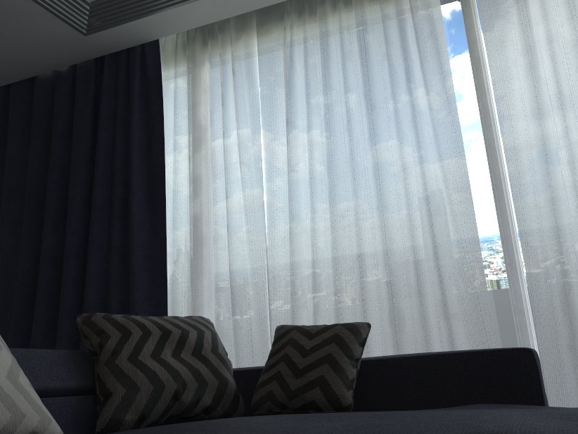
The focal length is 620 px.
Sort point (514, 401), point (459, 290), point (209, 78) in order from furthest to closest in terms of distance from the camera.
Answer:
point (209, 78) > point (459, 290) > point (514, 401)

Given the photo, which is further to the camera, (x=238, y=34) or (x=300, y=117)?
(x=238, y=34)

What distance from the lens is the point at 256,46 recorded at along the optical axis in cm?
372

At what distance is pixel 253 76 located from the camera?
3.65 meters

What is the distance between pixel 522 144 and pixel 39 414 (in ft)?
7.58

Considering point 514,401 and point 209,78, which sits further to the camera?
point 209,78

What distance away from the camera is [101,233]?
3.76 m

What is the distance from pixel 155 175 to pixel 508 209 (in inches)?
78.8

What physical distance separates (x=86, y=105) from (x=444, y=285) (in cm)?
253

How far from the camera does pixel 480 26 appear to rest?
332 centimetres

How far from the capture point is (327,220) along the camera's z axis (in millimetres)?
3306

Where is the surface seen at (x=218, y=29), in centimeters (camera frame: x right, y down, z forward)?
(-44, -117, 382)

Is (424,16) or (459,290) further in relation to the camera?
(424,16)

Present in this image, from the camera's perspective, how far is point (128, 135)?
12.8 ft

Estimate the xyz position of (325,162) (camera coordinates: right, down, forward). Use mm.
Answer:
(201, -295, 3368)

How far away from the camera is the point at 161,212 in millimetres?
3630

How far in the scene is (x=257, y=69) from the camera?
3.67 meters

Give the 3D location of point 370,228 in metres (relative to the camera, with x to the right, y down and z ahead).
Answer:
(0.42, 0.06, 3.20)

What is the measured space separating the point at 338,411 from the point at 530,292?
1.11 metres

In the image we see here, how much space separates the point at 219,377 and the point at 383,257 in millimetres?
1069

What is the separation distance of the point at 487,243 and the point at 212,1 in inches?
80.0

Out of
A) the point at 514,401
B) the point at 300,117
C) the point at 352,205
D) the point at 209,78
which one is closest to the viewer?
the point at 514,401

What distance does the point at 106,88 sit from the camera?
13.0 ft
